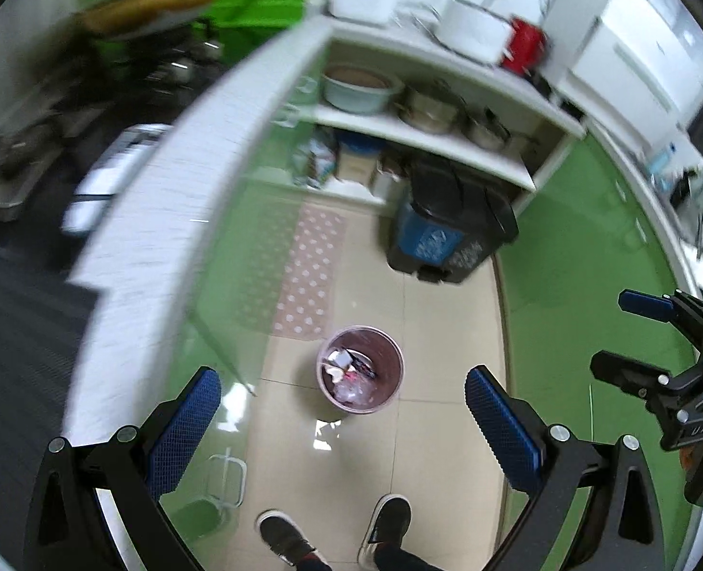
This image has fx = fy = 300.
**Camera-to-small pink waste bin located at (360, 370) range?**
I'd estimate 812 millimeters.

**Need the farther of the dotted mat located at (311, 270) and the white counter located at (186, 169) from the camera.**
The dotted mat, it's more distant.

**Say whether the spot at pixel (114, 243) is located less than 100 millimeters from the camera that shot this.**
no

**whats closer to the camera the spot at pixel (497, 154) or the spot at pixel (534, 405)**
That would be the spot at pixel (534, 405).

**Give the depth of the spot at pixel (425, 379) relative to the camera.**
Somewhere near 969 millimeters.

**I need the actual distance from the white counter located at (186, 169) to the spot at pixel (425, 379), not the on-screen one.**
954 millimeters or so.

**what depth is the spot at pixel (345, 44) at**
Around 878 millimeters.

